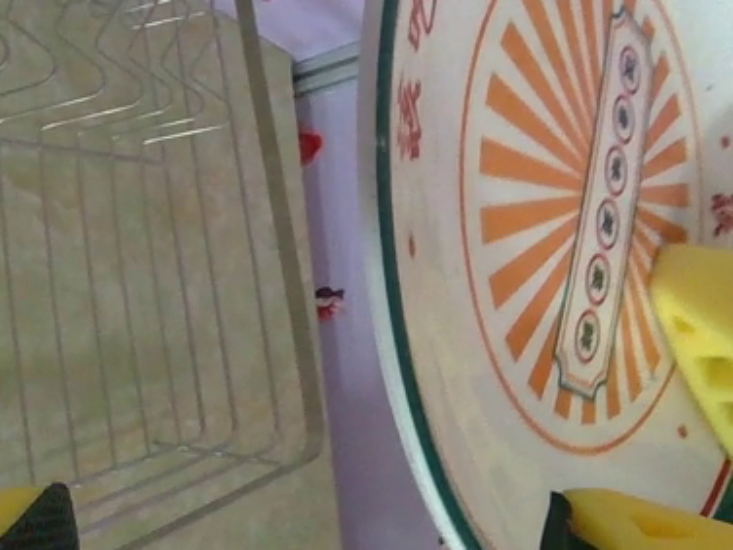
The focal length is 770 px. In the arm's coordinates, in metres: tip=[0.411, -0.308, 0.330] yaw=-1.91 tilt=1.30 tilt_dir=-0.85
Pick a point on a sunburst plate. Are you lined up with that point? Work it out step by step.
Sunburst plate: pixel (564, 160)
Going straight down, the gripper lands: left of the image
Gap right in the image ≈ 0.057 m
Gap up in the image ≈ 0.071 m
Image right, in the arm's axes = (cos(yaw), sin(yaw)) = (cos(-1.91), sin(-1.91)) = (-0.333, -0.943)
Image up, in the arm's axes = (-sin(yaw), cos(yaw)) = (0.943, -0.333)
Move = gap right × image right + gap up × image up = 0.057 × (-0.333, -0.943) + 0.071 × (0.943, -0.333) = (0.048, -0.077) m
New position = tip + move = (0.411, -0.308) + (0.048, -0.077) = (0.459, -0.385) m
Length of the move = √(0.048² + (-0.077)²) = 0.091 m
Lined up (within 0.02 m)? 0.091 ≥ 0.02, so no
